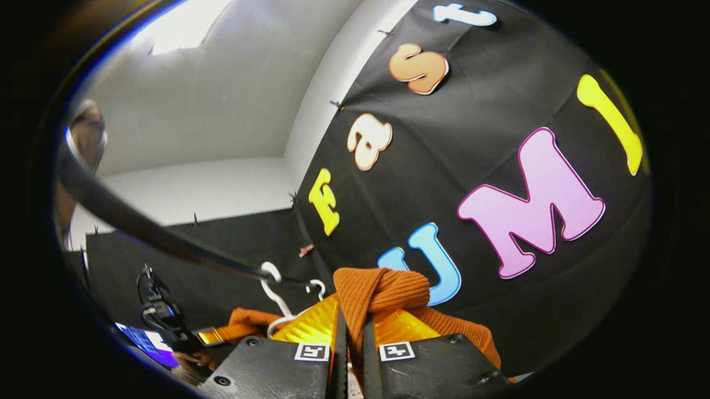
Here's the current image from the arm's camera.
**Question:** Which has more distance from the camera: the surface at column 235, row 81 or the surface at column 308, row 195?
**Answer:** surface at column 235, row 81

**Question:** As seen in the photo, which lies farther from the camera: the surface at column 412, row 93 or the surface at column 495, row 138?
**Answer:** surface at column 412, row 93

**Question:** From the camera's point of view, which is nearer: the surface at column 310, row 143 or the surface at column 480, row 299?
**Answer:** surface at column 480, row 299

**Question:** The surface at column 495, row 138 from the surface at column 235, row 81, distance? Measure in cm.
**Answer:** 216.0

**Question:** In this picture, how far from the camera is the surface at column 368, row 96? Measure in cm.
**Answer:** 70.0

